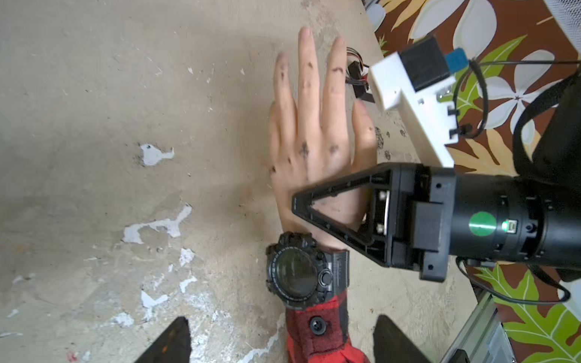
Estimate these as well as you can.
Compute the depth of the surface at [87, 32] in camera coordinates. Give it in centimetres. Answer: Around 24.5 centimetres
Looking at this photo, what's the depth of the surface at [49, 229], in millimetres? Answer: Around 188 millimetres
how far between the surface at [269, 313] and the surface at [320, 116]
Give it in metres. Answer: Around 0.198 metres
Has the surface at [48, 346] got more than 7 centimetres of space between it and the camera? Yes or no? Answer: Yes
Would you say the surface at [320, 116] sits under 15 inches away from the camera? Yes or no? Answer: Yes
